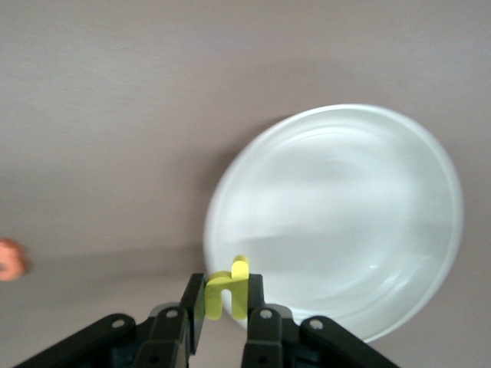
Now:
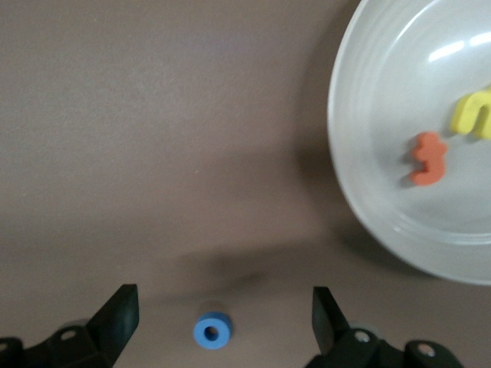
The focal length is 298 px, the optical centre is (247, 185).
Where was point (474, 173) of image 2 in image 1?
[311, 270]
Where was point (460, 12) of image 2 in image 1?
[316, 163]
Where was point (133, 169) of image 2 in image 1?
[47, 226]
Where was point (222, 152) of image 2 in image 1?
[127, 225]
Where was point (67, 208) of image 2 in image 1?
out of view
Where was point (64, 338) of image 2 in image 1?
on the gripper
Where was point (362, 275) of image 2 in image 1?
[224, 330]
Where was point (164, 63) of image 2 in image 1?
[89, 148]
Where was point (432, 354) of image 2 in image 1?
on the gripper
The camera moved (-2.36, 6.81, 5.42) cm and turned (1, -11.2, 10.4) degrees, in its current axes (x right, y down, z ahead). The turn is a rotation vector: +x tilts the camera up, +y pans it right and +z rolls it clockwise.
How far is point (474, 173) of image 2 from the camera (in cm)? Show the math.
Same point in image 1: (311, 270)
Lens distortion: small
Corrected for the turn = (311, 270) rotated by (-1, 11.2, -10.4) degrees = (392, 262)
Parallax in y = 262 − 173 = 89 px
Pixels from centre = 262 − 185 = 77 px
Depth = (focal length × move down − pixels from centre × move ahead) / parallax = (298 × 6.81 − 77 × 5.42) / 89 = (2029.38 − 417.34) / 89 = 1612.04 / 89 = 18.1 cm
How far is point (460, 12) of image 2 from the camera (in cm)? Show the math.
Same point in image 1: (316, 163)
Lens distortion: small
Corrected for the turn = (316, 163) rotated by (-1, 11.2, -10.4) degrees = (376, 149)
Parallax in y = 149 − 12 = 137 px
Pixels from centre = 149 − 185 = -36 px
Depth = (focal length × move down − pixels from centre × move ahead) / parallax = (298 × 6.81 − (-36) × 5.42) / 137 = (2029.38 − (-195.12)) / 137 = 2224.5 / 137 = 16.2 cm
